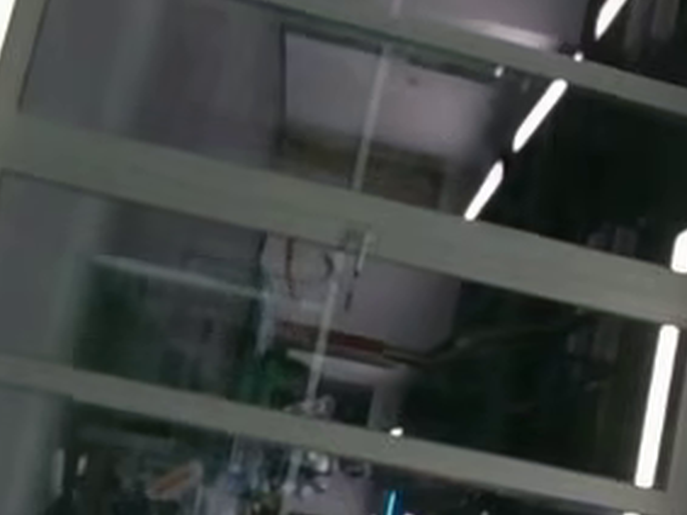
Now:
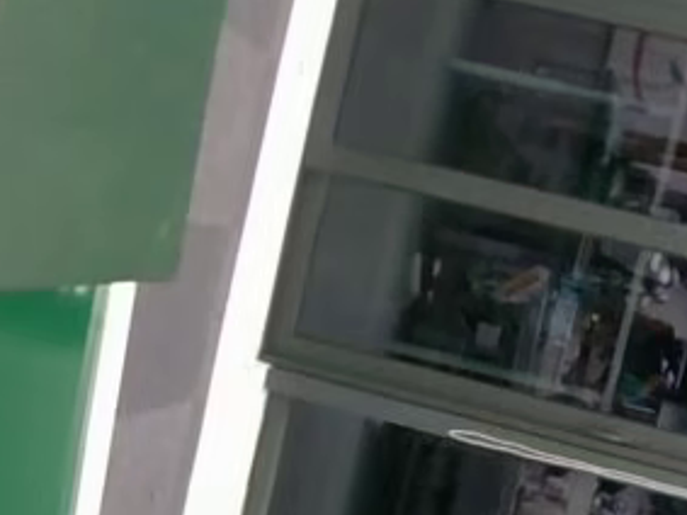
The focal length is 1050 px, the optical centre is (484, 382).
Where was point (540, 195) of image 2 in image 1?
[184, 396]
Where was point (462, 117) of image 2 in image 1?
[106, 310]
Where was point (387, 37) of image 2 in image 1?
[22, 231]
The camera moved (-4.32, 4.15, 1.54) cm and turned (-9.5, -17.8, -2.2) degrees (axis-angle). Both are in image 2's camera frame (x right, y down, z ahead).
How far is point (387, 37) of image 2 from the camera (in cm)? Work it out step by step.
Same point in image 1: (22, 231)
Lens distortion: small
Without the rotation = (22, 231) rotated by (9.5, 17.8, 2.2) degrees = (374, 55)
Disparity in y = 55 − 37 = 18 px
Pixels from centre = 55 − 382 = -327 px
Depth = (focal length × move down − pixels from centre × move ahead) ÷ disparity = (1050 × 4.15 − (-327) × 1.54) ÷ 18 = (4357.5 − (-503.58)) ÷ 18 = 4861.08 ÷ 18 = 270.1 cm
